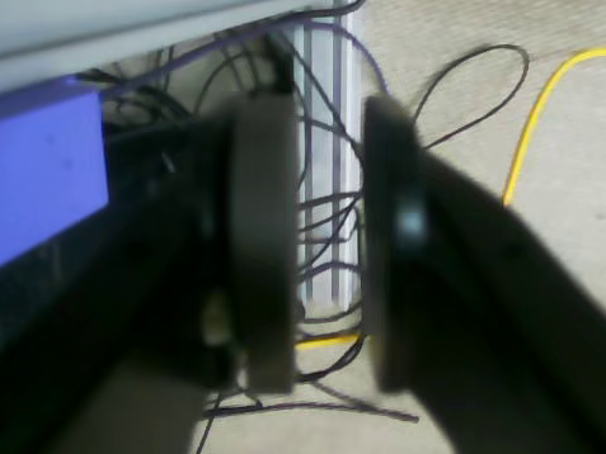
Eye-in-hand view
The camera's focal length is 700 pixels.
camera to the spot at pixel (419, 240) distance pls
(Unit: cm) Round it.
9 centimetres, roughly.
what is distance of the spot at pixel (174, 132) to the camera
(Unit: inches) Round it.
The spot at pixel (174, 132) sits about 29 inches away.
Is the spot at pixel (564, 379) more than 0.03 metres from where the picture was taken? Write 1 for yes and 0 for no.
1
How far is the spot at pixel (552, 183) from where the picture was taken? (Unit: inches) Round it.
Close to 28 inches.
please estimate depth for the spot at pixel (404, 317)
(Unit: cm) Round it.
Roughly 9 centimetres from the viewpoint.
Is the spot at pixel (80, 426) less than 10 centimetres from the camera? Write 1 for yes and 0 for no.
1
